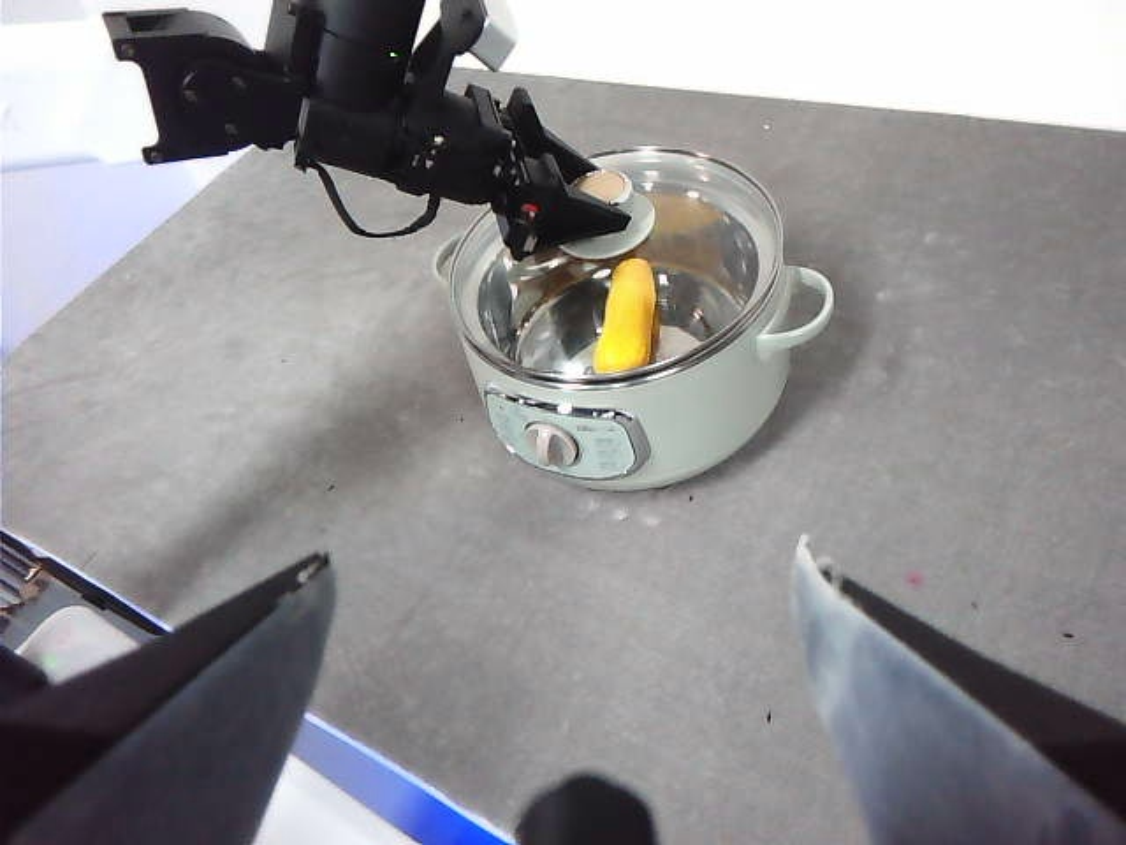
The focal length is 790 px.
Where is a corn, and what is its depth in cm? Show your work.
Pixel: (627, 317)
Edges: (606, 312), (658, 325)
Size in the image = sqrt((658 - 606)^2 + (325 - 312)^2) = 54 px
True size: about 4.3 cm
Depth = focal length * true size / size in the image = 790 * 4.3 / 54 = 62.9 cm
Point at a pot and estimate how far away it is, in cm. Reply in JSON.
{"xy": [632, 396], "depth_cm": 49.9}
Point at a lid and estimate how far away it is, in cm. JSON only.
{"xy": [702, 238], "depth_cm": 60.2}
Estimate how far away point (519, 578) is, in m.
0.575
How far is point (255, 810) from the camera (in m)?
0.105
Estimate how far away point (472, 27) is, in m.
0.395
